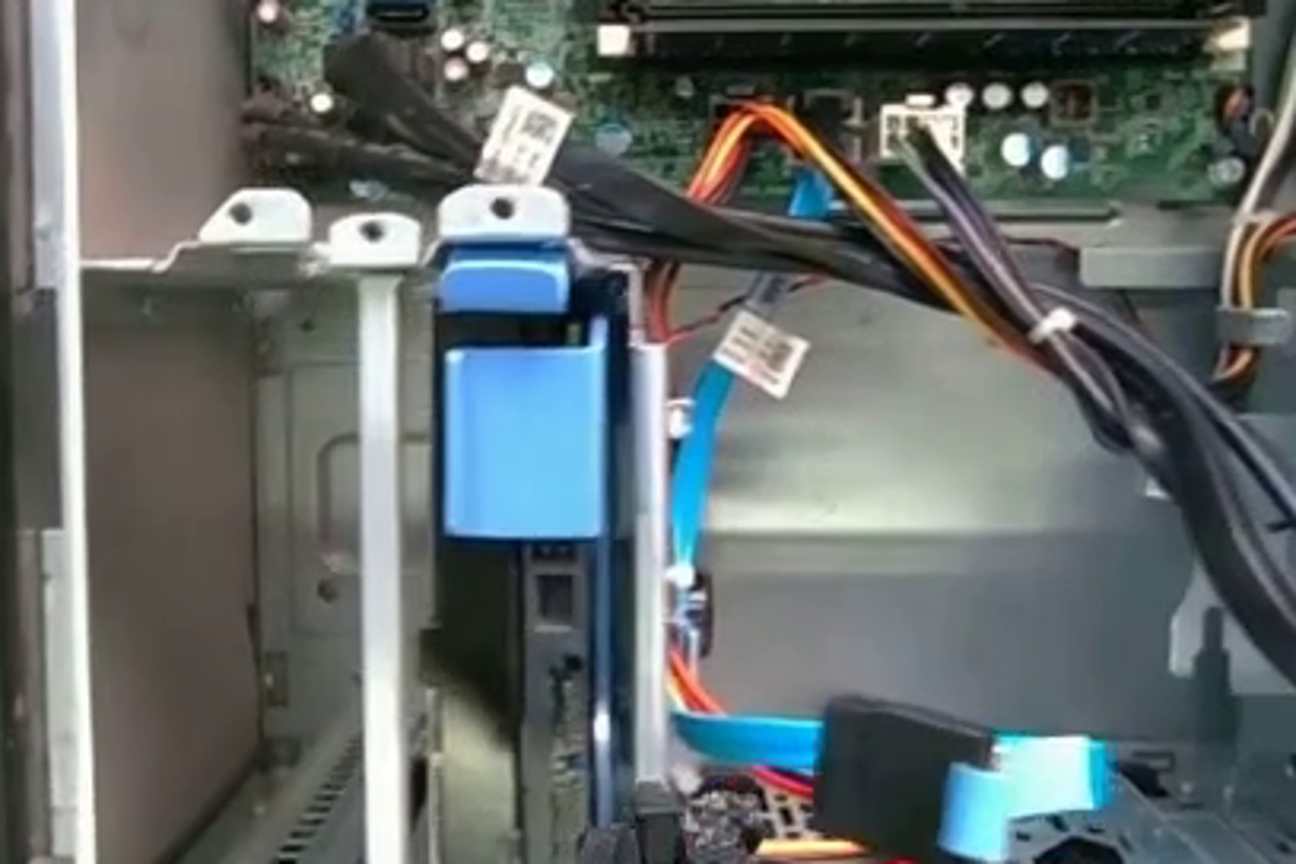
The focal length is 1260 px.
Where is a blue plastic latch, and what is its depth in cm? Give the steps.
Location: (525, 405)
Opposite edges: (525, 347), (525, 538)
Span in pixels = 538 - 347 = 191 px
Physical span: about 2.6 cm
Distance = focal length * physical span / span in pixels = 1260 * 2.6 / 191 = 17.2 cm
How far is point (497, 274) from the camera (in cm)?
16.6
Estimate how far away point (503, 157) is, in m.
0.242
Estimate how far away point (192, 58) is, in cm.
27.4
